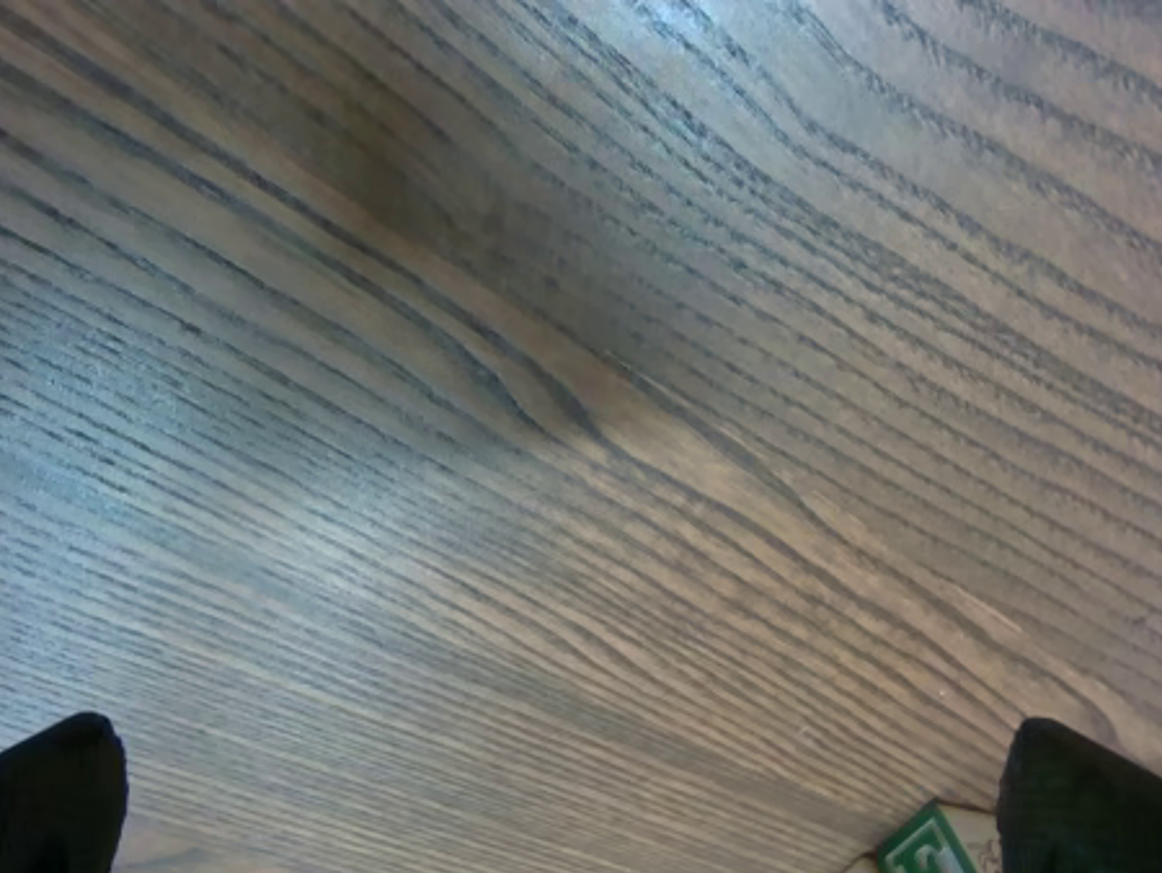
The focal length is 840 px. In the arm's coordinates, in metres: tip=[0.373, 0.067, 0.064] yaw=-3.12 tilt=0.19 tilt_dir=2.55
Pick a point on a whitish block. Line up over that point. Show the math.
Whitish block: at (941, 853)
Going straight down, the gripper lands at: (485, 441)
Gap right in the image ≈ 0.126 m
Gap up in the image ≈ -0.141 m
Image right, in the arm's axes = (cos(yaw), sin(yaw)) = (cos(-3.12), sin(-3.12)) = (-1.000, -0.022)
Image up, in the arm's axes = (-sin(yaw), cos(yaw)) = (0.022, -1.000)
Move = gap right · image right + gap up · image up = 0.126 · (-1.000, -0.022) + (-0.141) · (0.022, -1.000) = (-0.129, 0.138) m
Target = tip + move = (0.373, 0.067) + (-0.129, 0.138) = (0.244, 0.205) m
Length of the move = √((-0.129)² + 0.138²) = 0.189 m
Already lined up (within 0.02 m)? 0.189 ≥ 0.02, so no
